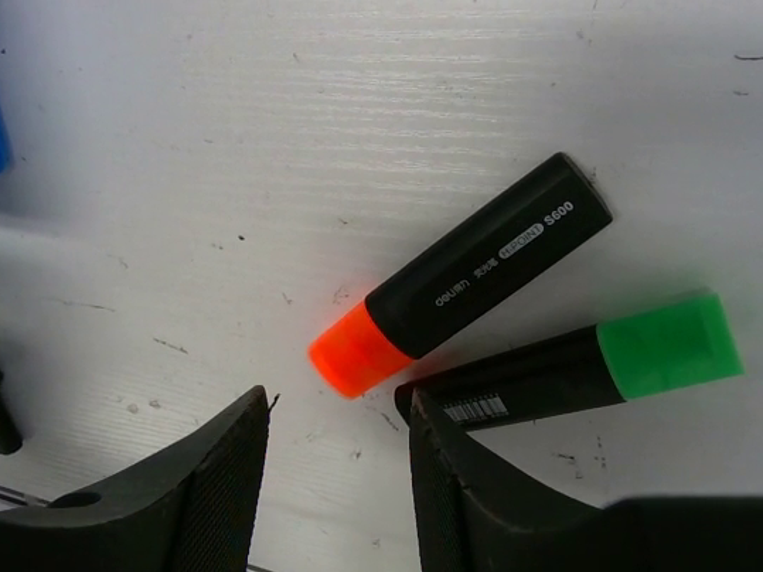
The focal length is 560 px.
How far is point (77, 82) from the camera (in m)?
0.183
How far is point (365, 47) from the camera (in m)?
0.149
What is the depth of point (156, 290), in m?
0.221
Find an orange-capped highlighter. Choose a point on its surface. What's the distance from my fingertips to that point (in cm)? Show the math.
Where the fingertips would meet: pixel (337, 399), depth ~ 14.9 cm
Orange-capped highlighter: pixel (545, 215), depth ~ 14.6 cm
Forward = object depth - fingertip depth = 14.6 - 14.9 = -0.3 cm
Right of the fingertips ~ 5.5 cm
Down from the fingertips ~ -4.9 cm
Distance = sqrt(forward**2 + right**2 + down**2) = sqrt((-0.3)**2 + 5.5**2 + (-4.9)**2) = 7.4 cm
